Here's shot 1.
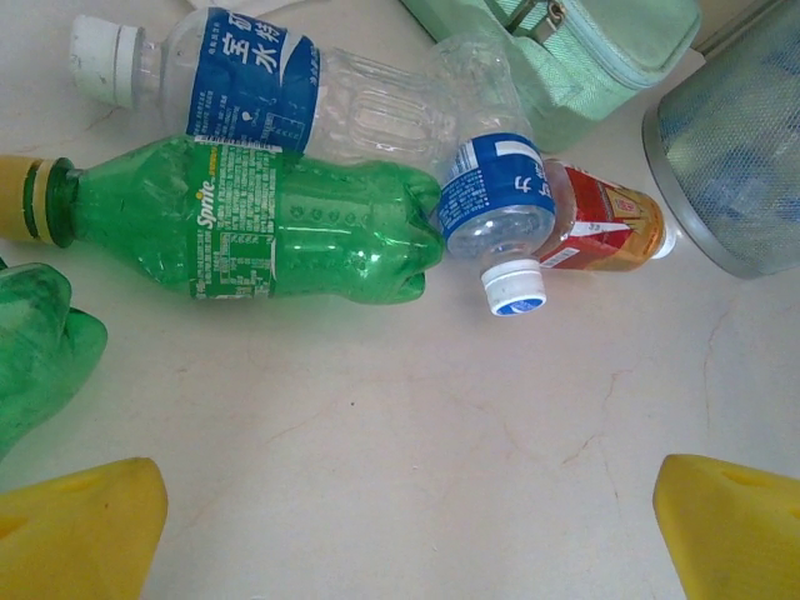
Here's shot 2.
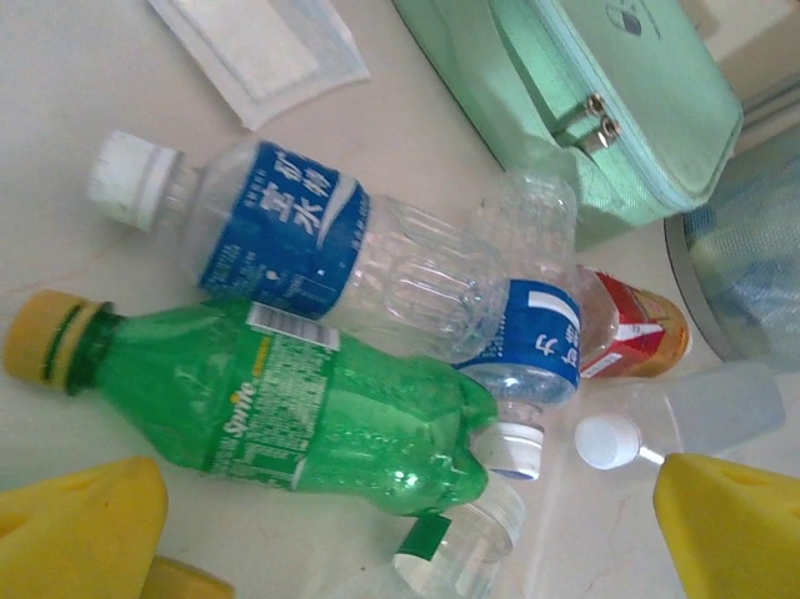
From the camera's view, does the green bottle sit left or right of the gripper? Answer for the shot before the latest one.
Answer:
Left
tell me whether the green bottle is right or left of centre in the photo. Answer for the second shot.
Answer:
Left
